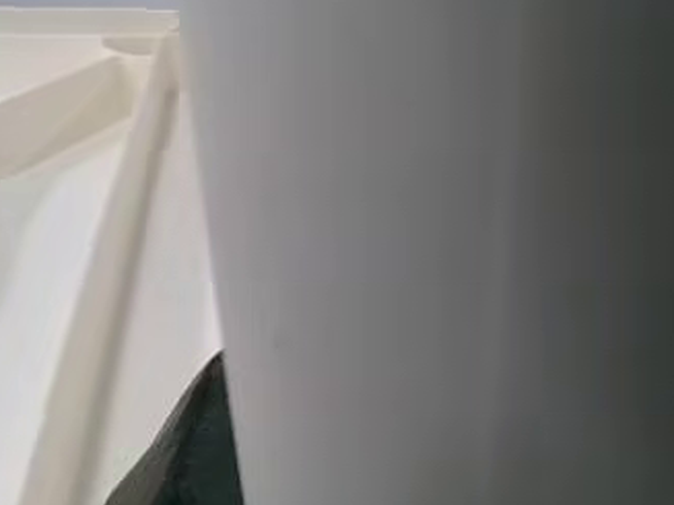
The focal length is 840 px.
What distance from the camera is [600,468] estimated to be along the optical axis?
50 mm

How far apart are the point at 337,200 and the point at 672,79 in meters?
0.02

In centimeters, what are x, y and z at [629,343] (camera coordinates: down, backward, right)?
(0.5, -4.6, 1.7)

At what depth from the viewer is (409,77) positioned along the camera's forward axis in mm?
45

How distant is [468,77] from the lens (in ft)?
0.14

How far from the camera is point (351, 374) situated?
0.05m

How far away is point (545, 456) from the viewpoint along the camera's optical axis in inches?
1.98

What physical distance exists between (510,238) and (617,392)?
0.01 meters

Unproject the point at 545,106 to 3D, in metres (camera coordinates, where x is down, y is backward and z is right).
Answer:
(-0.008, -0.043, 0.011)

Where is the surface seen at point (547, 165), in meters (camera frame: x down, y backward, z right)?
(-0.005, -0.044, 0.011)

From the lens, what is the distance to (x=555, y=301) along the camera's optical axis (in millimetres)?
46

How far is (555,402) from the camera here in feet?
0.16

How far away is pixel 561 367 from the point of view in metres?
0.05

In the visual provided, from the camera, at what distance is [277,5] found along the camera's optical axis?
0.05 m

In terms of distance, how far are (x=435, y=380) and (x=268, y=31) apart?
23mm
